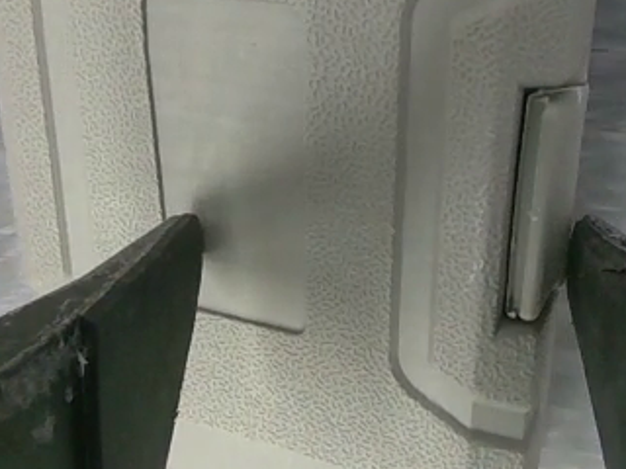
**Question:** Need depth of the spot at pixel x=364, y=6 from the camera. I need it in cm.
**Answer:** It's roughly 12.1cm from the lens.

**Question:** Please determine how far apart the spot at pixel x=403, y=344 and the spot at pixel x=548, y=200 are. I need it in cm.
**Answer:** Around 3.9cm.

**Question:** Pick the farther one: the spot at pixel x=71, y=145 or the spot at pixel x=368, y=151.
**Answer:** Farther: the spot at pixel x=71, y=145

**Question:** how far the spot at pixel x=71, y=145 from the spot at pixel x=495, y=268
I need it in cm.
**Answer:** Somewhere around 8.9cm.

**Question:** Depth to the spot at pixel x=548, y=200, please. I need it in cm.
**Answer:** Depth: 12.4cm.

**Question:** What distance is the spot at pixel x=159, y=262 from the camera at? I need it in cm.
**Answer:** Somewhere near 12.8cm.

**Question:** Could you tell me how far apart the spot at pixel x=364, y=6 and the spot at pixel x=368, y=151 really are? I need it in cm.
**Answer:** approx 2.5cm

